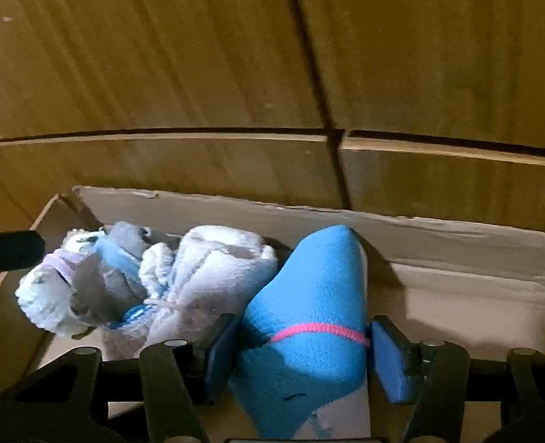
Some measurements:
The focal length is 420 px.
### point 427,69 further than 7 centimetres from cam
yes

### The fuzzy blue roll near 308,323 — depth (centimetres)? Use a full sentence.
The fuzzy blue roll near 308,323 sits 12.7 centimetres from the camera.

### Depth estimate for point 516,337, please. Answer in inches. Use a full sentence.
Point 516,337 lies at roughly 5.6 inches from the camera.

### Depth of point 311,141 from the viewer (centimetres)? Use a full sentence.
Along the camera's viewing axis, point 311,141 is 13.3 centimetres out.

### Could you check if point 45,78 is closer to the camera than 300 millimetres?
yes

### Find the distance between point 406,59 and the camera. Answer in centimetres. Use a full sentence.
The distance from the camera to point 406,59 is 9.7 centimetres.

